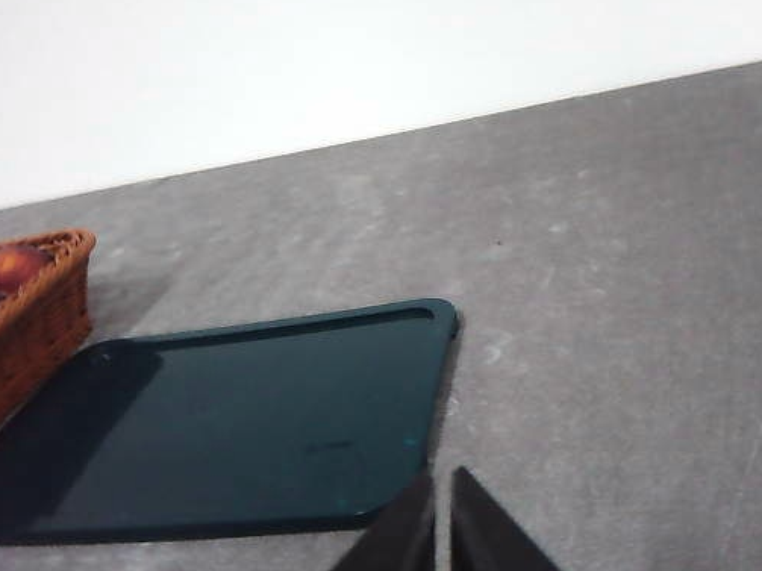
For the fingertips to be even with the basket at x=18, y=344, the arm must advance 29 centimetres.
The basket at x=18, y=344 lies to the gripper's left.
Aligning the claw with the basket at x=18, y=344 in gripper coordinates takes 26 centimetres left and 9 centimetres down.
